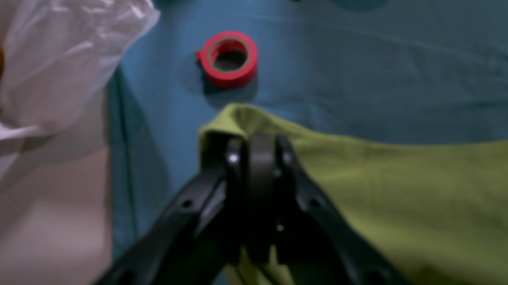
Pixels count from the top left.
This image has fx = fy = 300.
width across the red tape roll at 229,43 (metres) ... 0.048
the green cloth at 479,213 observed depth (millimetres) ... 194
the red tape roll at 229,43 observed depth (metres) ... 0.258
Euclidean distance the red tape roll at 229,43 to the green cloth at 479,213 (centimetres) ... 23.0
